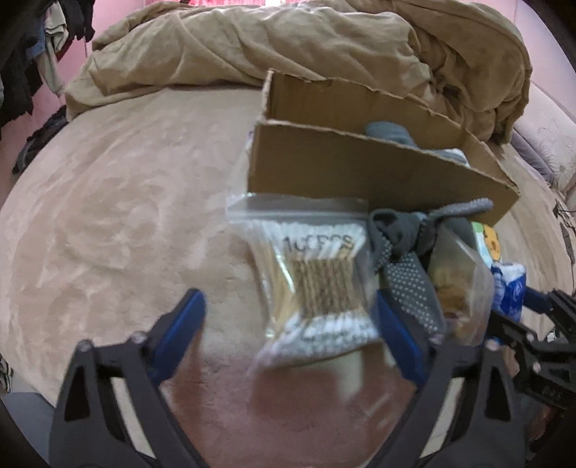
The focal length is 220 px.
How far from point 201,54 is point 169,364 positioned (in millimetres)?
423

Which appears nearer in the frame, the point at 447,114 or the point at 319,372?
the point at 319,372

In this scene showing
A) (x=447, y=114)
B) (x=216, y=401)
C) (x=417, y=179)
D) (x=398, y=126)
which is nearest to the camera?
(x=216, y=401)

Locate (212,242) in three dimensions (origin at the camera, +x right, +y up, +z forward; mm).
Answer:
(-47, -6, 135)

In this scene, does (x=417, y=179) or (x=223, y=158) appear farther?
(x=223, y=158)

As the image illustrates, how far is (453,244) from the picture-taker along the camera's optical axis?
0.104m

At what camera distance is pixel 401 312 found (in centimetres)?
8.5

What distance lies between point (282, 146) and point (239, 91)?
0.965ft

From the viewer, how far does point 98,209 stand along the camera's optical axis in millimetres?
140

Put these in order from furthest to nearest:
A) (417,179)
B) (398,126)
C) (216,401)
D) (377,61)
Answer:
1. (377,61)
2. (398,126)
3. (417,179)
4. (216,401)

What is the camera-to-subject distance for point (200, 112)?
0.254 metres

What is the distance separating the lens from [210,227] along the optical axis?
0.465 feet

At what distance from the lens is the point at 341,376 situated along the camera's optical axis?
10.1 centimetres

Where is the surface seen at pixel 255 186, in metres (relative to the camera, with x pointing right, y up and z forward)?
(-0.018, 0.028, 0.129)

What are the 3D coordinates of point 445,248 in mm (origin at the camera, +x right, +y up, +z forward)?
(96, -9, 108)

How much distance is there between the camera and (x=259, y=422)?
3.27 inches

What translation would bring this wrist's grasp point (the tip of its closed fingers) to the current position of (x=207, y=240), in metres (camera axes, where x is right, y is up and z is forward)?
(-0.050, 0.030, 0.005)

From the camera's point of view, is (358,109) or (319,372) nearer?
(319,372)

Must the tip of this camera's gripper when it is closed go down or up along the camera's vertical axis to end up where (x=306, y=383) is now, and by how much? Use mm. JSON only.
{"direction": "down", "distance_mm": 45}

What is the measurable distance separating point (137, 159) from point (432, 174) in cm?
25.8

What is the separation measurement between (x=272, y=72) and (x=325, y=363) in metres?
0.224

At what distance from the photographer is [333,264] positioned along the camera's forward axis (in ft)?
0.335

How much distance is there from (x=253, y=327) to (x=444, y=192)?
0.152m

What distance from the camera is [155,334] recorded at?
0.069 meters

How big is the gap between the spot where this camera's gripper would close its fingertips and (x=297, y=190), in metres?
0.061

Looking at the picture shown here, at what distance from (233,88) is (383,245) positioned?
0.364 m

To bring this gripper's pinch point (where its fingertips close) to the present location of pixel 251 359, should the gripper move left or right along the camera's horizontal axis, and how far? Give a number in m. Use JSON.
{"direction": "left", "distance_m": 0.018}
